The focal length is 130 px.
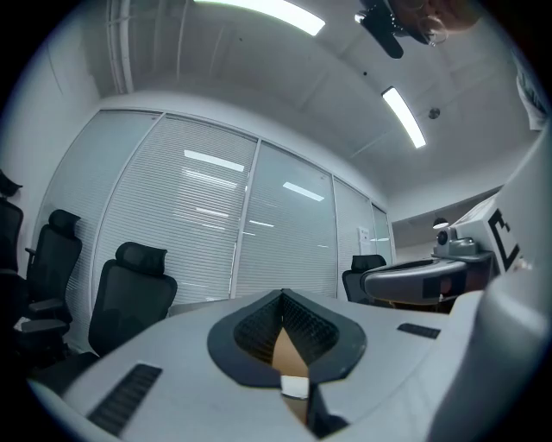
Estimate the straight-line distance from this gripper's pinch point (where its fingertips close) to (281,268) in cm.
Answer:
97.3

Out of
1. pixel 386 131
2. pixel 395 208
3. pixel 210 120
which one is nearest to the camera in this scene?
pixel 210 120

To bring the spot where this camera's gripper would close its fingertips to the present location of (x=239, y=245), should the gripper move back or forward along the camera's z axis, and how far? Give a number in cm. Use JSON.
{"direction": "forward", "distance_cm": 81.4}

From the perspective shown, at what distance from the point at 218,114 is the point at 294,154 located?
98.1 cm

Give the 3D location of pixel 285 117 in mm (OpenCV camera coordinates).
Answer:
(111, -1520, 1612)

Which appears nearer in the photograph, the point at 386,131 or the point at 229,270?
the point at 229,270

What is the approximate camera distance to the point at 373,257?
40.85 inches

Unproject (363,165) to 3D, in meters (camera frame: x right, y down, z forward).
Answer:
(1.858, -1.217, 2.393)

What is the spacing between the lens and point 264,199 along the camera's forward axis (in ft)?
3.653

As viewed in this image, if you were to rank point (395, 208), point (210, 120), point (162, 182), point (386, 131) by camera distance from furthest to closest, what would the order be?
point (395, 208)
point (386, 131)
point (210, 120)
point (162, 182)

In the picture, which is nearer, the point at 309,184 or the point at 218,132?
the point at 218,132

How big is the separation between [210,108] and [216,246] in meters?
1.505

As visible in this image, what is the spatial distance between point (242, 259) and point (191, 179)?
735 millimetres

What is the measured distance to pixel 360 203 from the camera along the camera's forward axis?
189.1cm

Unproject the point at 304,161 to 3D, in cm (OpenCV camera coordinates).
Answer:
(33.4, -73.0, 149.3)

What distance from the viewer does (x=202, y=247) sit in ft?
2.665

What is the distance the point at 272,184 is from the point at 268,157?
0.321 metres

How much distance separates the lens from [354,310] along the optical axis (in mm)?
62

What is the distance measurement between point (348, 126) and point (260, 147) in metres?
1.934

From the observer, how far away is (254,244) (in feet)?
3.200

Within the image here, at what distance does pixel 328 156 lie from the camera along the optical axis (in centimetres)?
179.4

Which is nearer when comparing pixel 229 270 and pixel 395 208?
pixel 229 270

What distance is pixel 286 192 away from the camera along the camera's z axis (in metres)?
1.246

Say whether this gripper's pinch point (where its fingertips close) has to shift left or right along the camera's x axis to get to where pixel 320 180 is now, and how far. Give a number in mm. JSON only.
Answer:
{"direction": "right", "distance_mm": 524}

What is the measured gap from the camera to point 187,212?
0.817m

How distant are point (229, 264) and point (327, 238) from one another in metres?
0.993

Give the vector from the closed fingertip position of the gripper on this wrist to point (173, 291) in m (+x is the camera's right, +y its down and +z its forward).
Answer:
(-0.535, 0.302, 0.403)
